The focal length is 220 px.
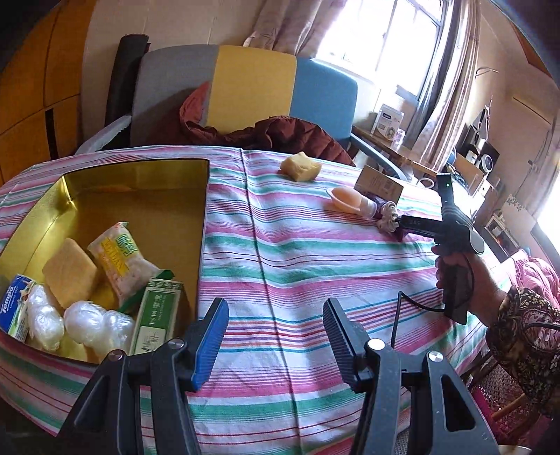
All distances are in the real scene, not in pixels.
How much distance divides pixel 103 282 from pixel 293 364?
0.663 ft

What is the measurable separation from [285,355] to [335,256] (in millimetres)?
146

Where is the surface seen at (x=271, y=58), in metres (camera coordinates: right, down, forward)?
(-0.020, -0.870, 0.731)

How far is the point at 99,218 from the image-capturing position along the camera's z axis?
0.23m

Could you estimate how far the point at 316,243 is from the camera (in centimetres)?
27.7

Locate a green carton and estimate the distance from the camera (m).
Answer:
(158, 322), 0.129 m

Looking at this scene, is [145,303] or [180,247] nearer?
[145,303]

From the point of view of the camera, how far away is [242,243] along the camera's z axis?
9.74 inches

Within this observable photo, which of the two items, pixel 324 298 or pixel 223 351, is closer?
pixel 223 351

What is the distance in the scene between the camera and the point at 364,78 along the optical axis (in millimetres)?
1063

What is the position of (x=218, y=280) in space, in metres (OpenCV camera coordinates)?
(-0.056, 0.035, 0.206)

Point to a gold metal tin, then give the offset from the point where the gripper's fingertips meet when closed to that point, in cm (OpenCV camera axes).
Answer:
[140, 196], offset (-20.7, -10.8, 14.7)

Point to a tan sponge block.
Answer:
(70, 271)

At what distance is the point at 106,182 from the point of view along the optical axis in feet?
0.85

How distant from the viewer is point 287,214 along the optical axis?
31.2 cm

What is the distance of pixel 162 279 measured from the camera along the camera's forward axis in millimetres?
156

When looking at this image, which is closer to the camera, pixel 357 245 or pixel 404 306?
pixel 404 306

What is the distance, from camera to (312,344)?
0.589ft

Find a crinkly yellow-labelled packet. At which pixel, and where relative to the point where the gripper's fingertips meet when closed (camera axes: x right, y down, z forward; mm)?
[121,261], offset (-145, -19, 34)

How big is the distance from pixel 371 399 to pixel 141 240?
261 mm

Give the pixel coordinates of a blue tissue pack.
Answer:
(12, 308)
